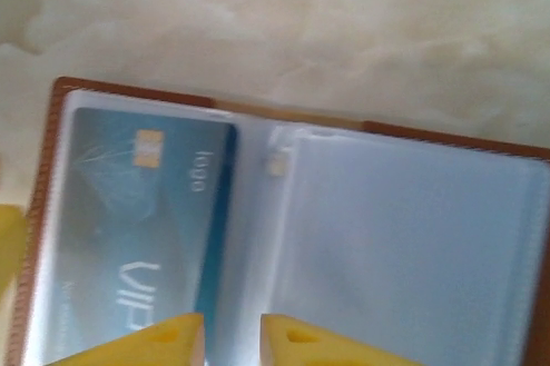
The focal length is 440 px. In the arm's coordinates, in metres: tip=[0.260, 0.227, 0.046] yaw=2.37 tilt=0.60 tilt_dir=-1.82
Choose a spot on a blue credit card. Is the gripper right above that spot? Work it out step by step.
Blue credit card: at (147, 183)
Spot straight below the gripper: (265, 306)
Offset right in the picture ≈ -0.035 m
Offset up in the picture ≈ 0.034 m
Picture right, in the arm's axes = (cos(yaw), sin(yaw)) = (cos(2.37), sin(2.37)) = (-0.717, 0.697)
Picture up, in the arm's axes = (-sin(yaw), cos(yaw)) = (-0.697, -0.717)
Move = offset right · picture right + offset up · picture up = -0.035 · (-0.717, 0.697) + 0.034 · (-0.697, -0.717) = (0.001, -0.049) m
New position = tip + move = (0.260, 0.227) + (0.001, -0.049) = (0.261, 0.178) m
Distance to move = √(0.001² + (-0.049)²) = 0.049 m
Lined up (within 0.02 m)? 0.049 ≥ 0.02, so no
